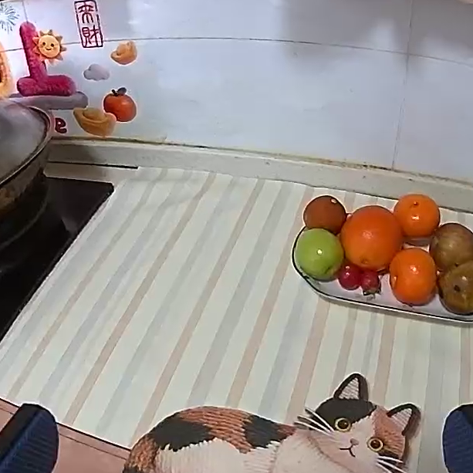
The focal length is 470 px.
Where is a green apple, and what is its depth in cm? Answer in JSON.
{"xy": [319, 251], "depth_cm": 55.4}
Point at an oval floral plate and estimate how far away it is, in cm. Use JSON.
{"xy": [332, 290], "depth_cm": 57.2}
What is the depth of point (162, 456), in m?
0.44
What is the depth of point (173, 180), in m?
0.77
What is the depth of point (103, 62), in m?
0.69
